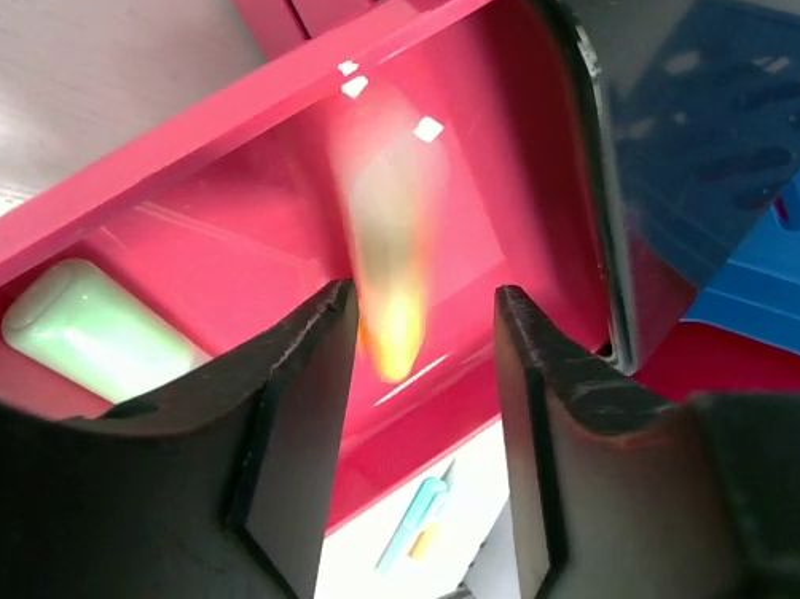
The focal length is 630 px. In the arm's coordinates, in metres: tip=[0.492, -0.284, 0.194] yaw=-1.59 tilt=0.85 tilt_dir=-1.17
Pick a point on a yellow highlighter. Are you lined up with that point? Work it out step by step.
Yellow highlighter: pixel (386, 249)
Spot straight below the gripper: (310, 220)
Offset right in the image: about 0.014 m
Offset up in the image: about -0.010 m
Image right, in the arm's axes = (cos(yaw), sin(yaw)) = (cos(-1.59), sin(-1.59)) = (-0.019, -1.000)
Image up, in the arm's axes = (-sin(yaw), cos(yaw)) = (1.000, -0.019)
Move = offset right * image right + offset up * image up = 0.014 * (-0.019, -1.000) + (-0.010) * (1.000, -0.019) = (-0.010, -0.014) m
New position = tip + move = (0.492, -0.284) + (-0.010, -0.014) = (0.482, -0.298) m
Length of the move = sqrt((-0.010)^2 + (-0.014)^2) = 0.017 m
Lined up (within 0.02 m)? 0.017 < 0.02, so yes
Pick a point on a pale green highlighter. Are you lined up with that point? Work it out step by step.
Pale green highlighter: pixel (99, 330)
Spot straight below the gripper: (310, 220)
Offset right in the image: about -0.059 m
Offset up in the image: about -0.004 m
Image right, in the arm's axes = (cos(yaw), sin(yaw)) = (cos(-1.59), sin(-1.59)) = (-0.019, -1.000)
Image up, in the arm's axes = (-sin(yaw), cos(yaw)) = (1.000, -0.019)
Move = offset right * image right + offset up * image up = -0.059 * (-0.019, -1.000) + (-0.004) * (1.000, -0.019) = (-0.003, 0.059) m
New position = tip + move = (0.492, -0.284) + (-0.003, 0.059) = (0.489, -0.225) m
Length of the move = sqrt((-0.003)^2 + 0.059^2) = 0.059 m
Lined up (within 0.02 m)? 0.059 >= 0.02, so no
